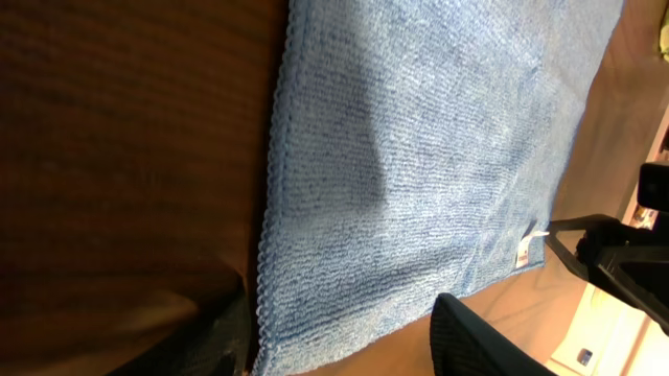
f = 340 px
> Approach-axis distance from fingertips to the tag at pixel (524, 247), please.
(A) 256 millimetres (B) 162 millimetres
B
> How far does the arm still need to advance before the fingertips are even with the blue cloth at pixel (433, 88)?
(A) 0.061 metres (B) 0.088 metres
A
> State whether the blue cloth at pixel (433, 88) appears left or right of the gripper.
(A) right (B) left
A
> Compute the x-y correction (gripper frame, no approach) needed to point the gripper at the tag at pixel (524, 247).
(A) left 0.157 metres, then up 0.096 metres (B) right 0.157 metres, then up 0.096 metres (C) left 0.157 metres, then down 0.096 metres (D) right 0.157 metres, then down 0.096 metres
D
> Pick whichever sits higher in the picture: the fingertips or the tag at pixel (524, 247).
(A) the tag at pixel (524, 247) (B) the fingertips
A
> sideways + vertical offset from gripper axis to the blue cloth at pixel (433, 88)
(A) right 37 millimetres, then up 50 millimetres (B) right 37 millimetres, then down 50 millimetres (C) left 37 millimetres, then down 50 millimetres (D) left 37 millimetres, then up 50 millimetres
A
